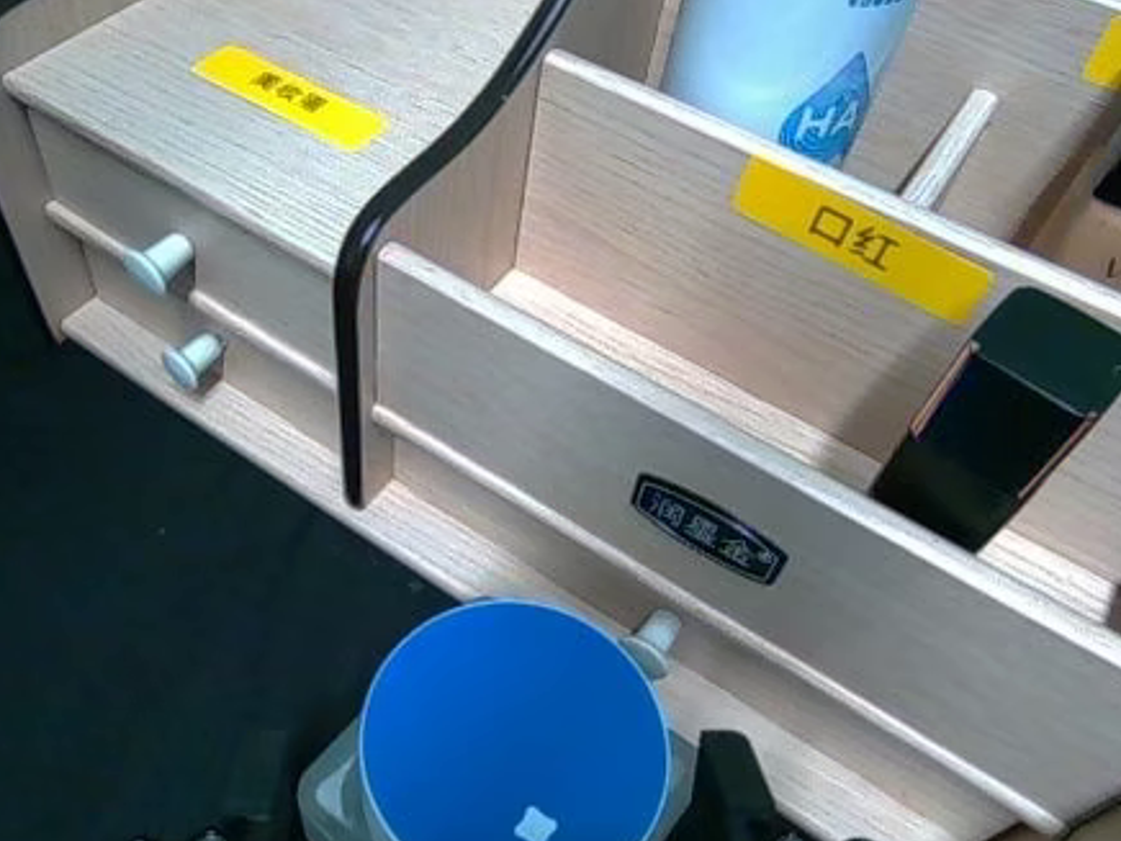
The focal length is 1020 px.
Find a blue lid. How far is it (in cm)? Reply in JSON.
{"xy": [512, 726], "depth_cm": 18.9}
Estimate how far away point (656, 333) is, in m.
0.24
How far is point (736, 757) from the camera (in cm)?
15.3
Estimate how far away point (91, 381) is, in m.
0.28
